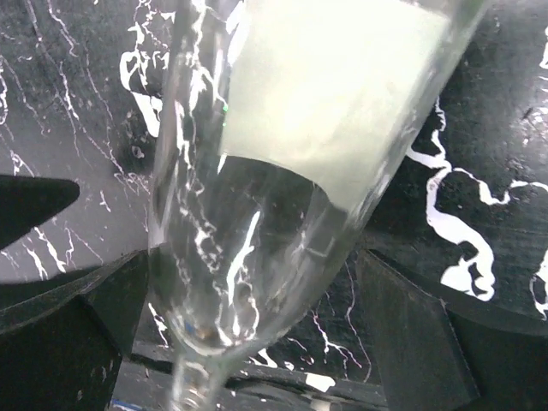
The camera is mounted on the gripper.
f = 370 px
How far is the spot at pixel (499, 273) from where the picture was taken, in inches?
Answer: About 6.5 in
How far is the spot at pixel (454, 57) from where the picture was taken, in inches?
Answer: About 5.4 in
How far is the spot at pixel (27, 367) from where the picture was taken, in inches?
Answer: About 2.7 in
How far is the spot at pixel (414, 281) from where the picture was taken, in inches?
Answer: About 4.1 in
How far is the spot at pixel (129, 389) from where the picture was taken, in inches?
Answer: About 14.3 in
